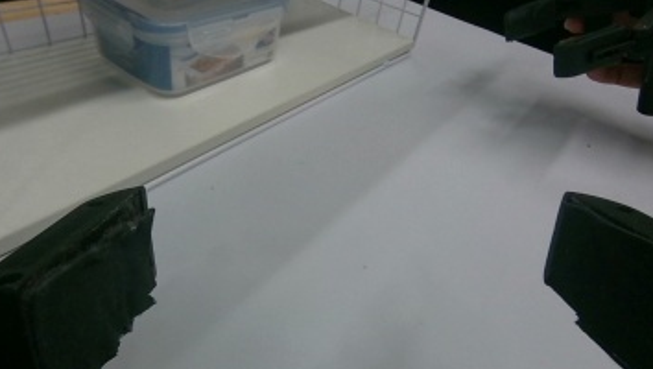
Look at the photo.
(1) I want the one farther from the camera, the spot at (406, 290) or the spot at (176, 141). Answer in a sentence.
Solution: The spot at (176, 141) is farther.
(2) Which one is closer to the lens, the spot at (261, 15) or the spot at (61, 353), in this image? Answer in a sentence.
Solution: The spot at (61, 353) is nearer.
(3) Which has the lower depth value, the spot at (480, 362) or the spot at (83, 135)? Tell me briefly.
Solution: the spot at (480, 362)
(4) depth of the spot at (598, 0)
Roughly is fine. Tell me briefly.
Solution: 318 mm or so.
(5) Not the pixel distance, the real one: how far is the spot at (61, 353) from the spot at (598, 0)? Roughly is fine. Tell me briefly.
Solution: Best guess: 398 mm.
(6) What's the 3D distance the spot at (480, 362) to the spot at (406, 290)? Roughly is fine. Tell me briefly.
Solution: 44 mm or so.
